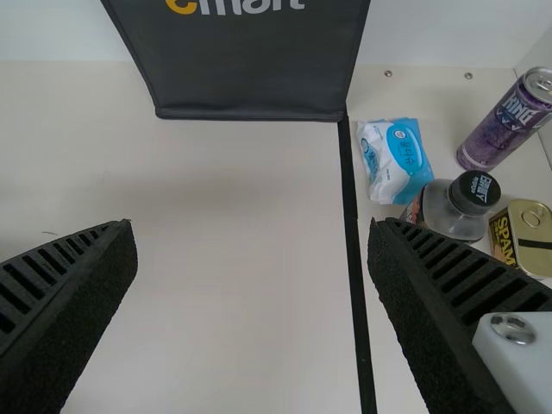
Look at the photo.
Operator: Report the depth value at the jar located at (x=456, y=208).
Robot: 32.5 centimetres.
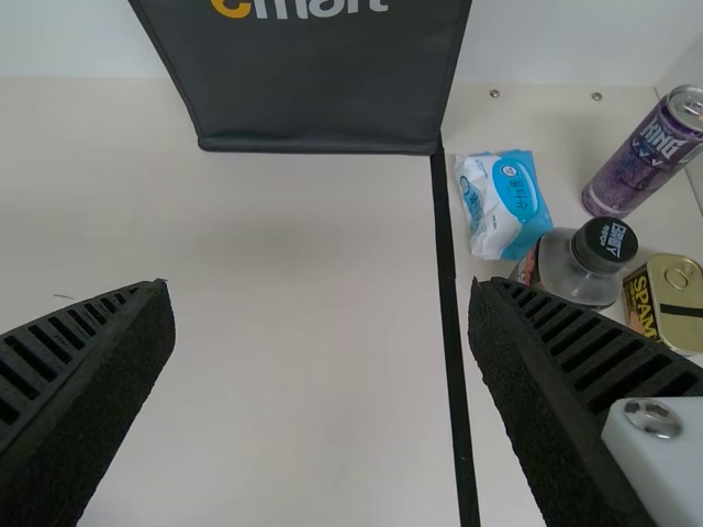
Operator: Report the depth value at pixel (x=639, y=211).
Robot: 51.6 centimetres.
